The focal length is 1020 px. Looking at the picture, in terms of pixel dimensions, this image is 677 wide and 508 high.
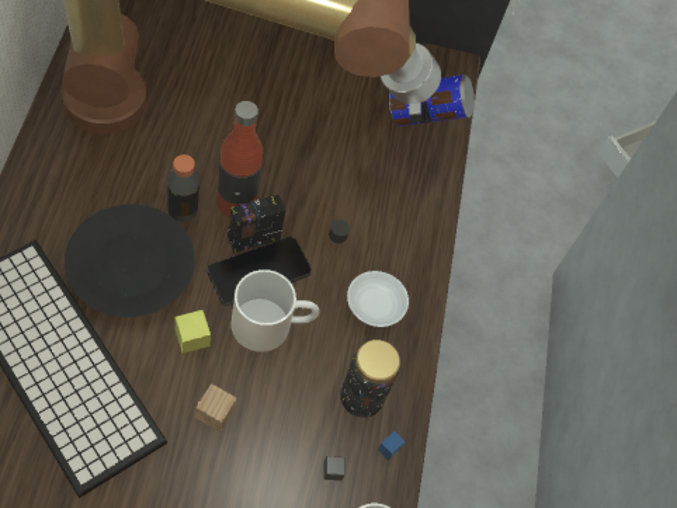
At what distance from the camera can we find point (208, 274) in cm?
147.3

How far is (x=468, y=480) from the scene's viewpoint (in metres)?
2.089

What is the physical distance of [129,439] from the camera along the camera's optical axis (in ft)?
4.363

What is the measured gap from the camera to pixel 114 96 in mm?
1503

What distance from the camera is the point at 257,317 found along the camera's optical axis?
1.453 metres

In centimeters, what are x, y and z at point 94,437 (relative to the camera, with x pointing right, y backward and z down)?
(-31.6, -132.2, 23.7)

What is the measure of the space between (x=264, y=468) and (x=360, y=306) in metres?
0.276

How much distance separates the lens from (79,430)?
1323mm

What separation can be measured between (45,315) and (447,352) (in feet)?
3.446

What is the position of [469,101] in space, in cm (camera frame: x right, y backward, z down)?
(20.1, -156.0, -23.3)

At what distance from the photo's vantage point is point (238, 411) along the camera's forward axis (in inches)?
54.54

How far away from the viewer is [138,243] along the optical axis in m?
1.483

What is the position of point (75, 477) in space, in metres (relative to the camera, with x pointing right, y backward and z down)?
(-0.334, -1.296, 0.284)

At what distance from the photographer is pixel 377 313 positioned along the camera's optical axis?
4.870 ft
